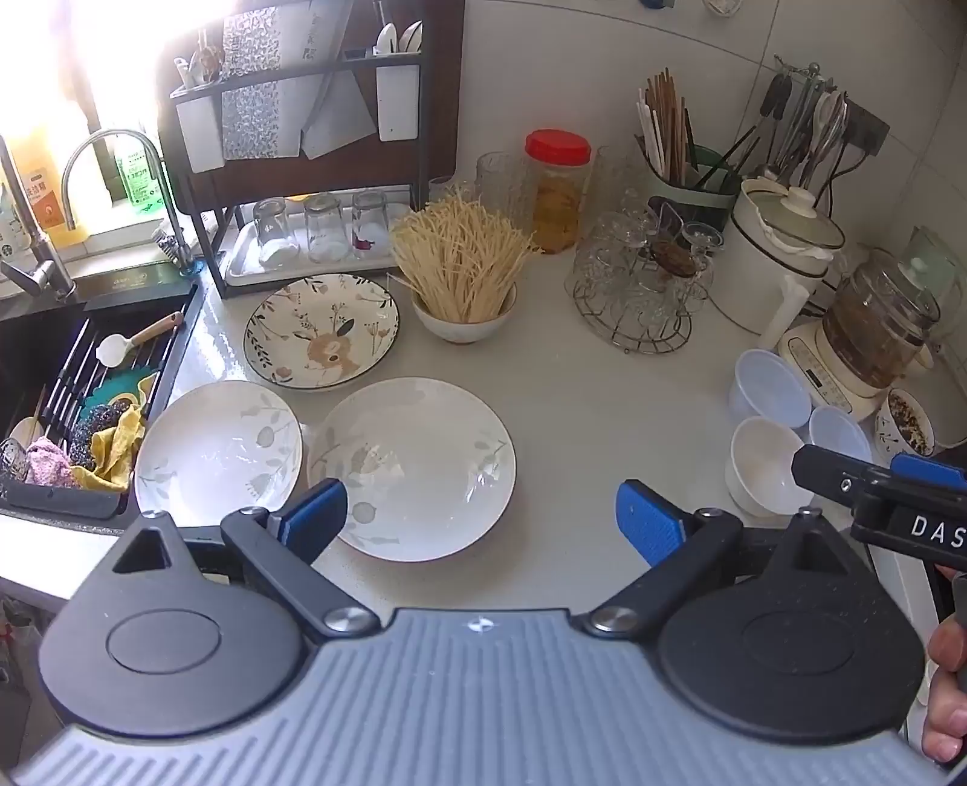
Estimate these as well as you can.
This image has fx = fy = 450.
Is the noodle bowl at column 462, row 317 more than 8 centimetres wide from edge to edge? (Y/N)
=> Y
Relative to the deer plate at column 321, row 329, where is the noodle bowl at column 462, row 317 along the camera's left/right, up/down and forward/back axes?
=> 16.8 centimetres to the right, 0.9 centimetres up, 1.8 centimetres back
